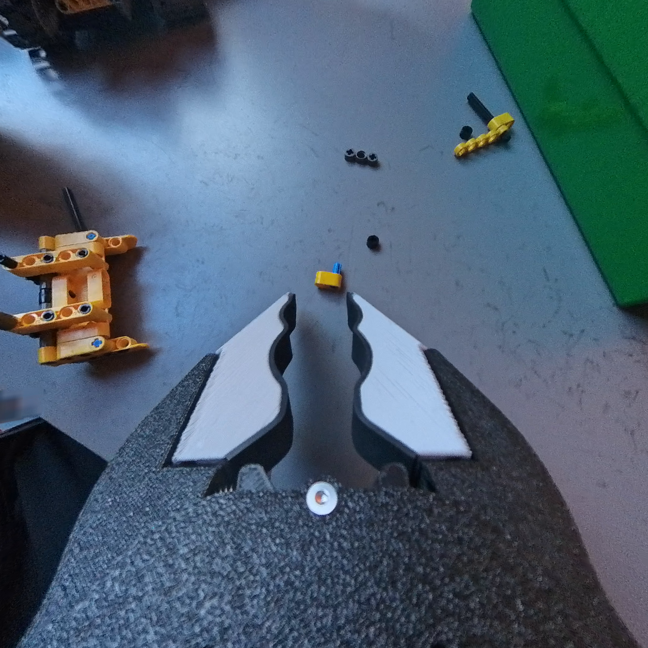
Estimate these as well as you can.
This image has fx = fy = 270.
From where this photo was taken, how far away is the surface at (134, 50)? I'd estimate 22.1 cm.
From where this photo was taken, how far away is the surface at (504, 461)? I'd estimate 6.2 cm.
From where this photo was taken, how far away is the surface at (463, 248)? I'd estimate 17.0 cm.
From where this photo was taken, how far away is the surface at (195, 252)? I'd estimate 17.5 cm.
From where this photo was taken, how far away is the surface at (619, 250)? I'd estimate 14.9 cm.
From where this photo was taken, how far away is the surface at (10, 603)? I'd estimate 19.5 cm.
